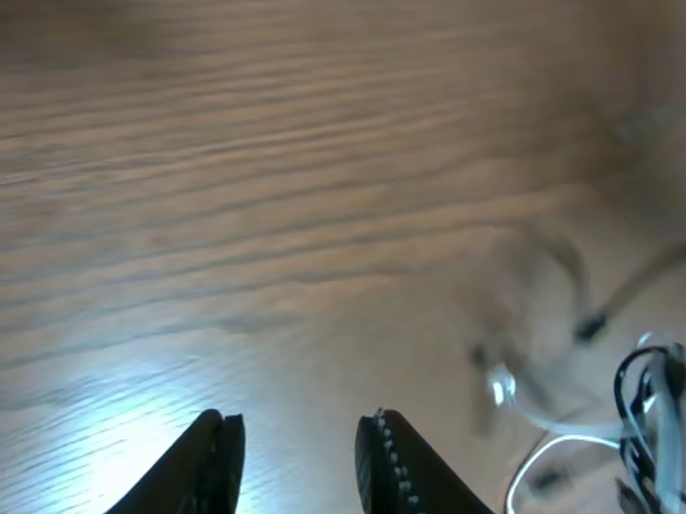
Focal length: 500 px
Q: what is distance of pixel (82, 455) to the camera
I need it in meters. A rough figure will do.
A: About 0.21m
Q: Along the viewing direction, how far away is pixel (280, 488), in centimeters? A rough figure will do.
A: About 26cm
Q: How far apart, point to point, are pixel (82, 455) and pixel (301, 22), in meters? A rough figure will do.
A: About 0.22m
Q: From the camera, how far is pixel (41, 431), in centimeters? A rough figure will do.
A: About 20cm
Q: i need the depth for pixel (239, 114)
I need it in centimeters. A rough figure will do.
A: About 23cm
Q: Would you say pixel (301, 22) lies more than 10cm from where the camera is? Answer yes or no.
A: Yes
